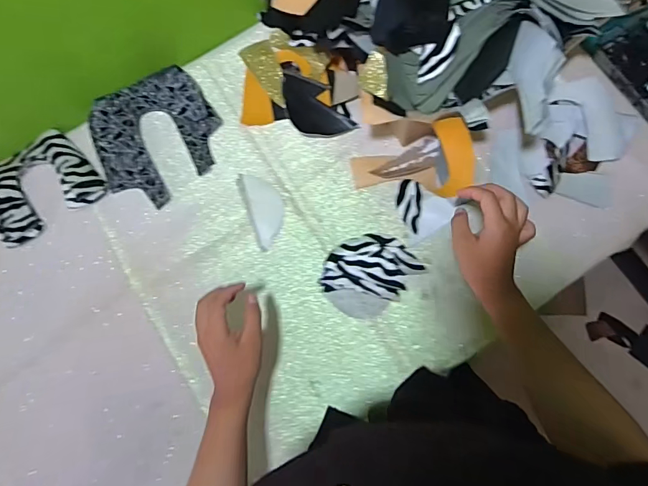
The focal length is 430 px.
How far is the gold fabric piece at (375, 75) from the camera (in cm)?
54.6
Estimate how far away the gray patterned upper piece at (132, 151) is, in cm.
66.0
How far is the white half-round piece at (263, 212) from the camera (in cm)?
64.5
